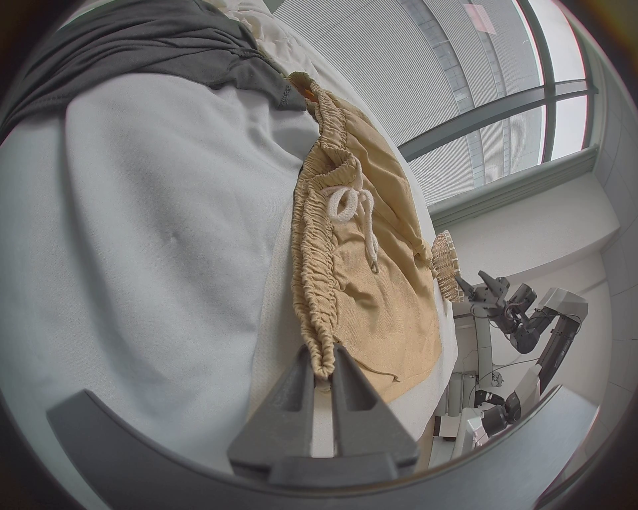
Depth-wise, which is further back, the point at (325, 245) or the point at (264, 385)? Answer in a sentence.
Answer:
Seen from the camera, of the point at (325, 245) and the point at (264, 385) the further one is the point at (325, 245).
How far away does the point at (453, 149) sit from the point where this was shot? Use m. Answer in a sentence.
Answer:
From the viewpoint of this photo, the point at (453, 149) is 1.039 m away.
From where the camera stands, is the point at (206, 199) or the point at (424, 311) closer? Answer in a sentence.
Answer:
Looking at the point at (206, 199) and the point at (424, 311), the camera sits closer to the point at (206, 199).
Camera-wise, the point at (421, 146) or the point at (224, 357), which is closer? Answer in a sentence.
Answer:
Of the point at (421, 146) and the point at (224, 357), the camera is closer to the point at (224, 357).
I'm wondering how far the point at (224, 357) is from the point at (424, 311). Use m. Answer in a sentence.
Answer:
Measured in 3D, the distance from the point at (424, 311) to the point at (224, 357) is 0.332 m.
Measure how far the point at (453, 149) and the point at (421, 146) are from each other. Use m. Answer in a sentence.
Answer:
In the real scene, the point at (453, 149) and the point at (421, 146) are separated by 0.302 m, point to point.
